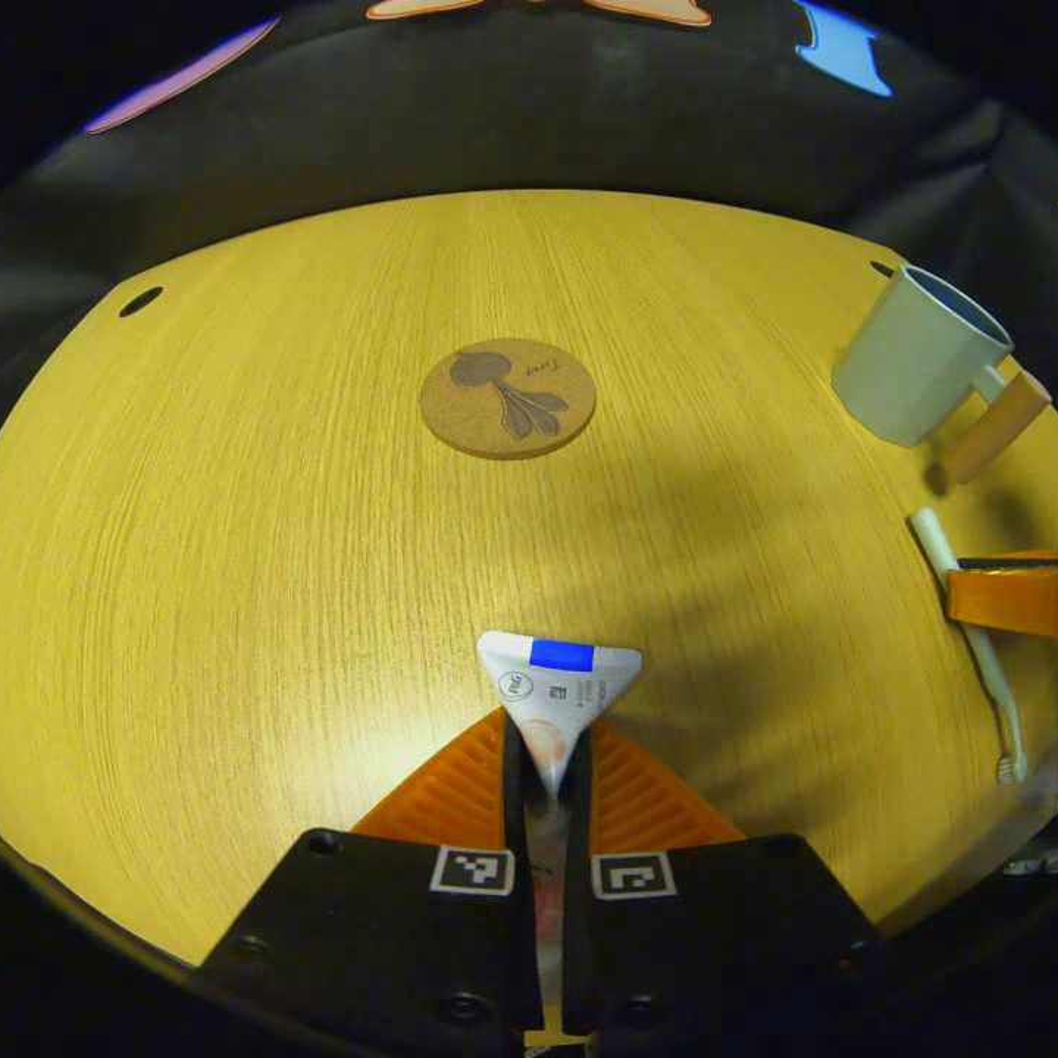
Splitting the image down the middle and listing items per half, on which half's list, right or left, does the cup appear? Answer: right
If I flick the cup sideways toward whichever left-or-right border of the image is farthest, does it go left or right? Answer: left
